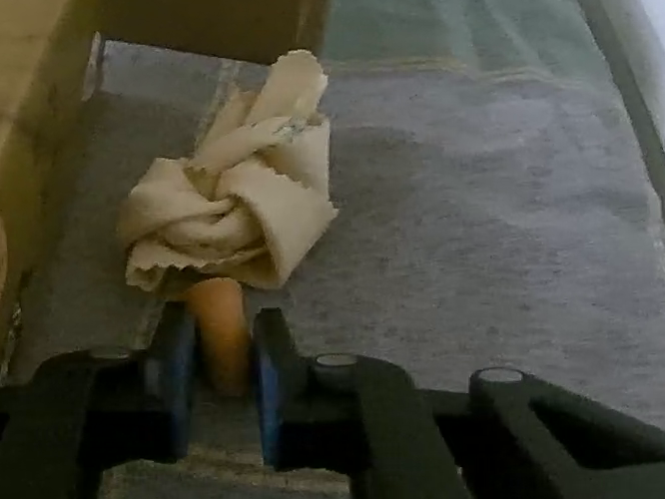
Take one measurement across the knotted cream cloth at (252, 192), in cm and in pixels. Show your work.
Physical span: about 6.3 cm
Opposite edges: (144, 289), (329, 125)
Apparent span = sqrt((329 - 144)^2 + (289 - 125)^2) = 247 px
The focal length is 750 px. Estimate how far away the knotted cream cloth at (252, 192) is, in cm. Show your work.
Distance from the camera = focal length * physical span / apparent span = 750 * 6.3 / 247 = 19.1 cm
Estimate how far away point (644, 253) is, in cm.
19.8
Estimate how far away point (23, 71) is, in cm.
15.0
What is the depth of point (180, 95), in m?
0.240
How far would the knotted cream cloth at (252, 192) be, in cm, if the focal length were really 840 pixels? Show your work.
Distance from the camera = focal length * physical span / apparent span = 840 * 6.3 / 247 = 21.4 cm
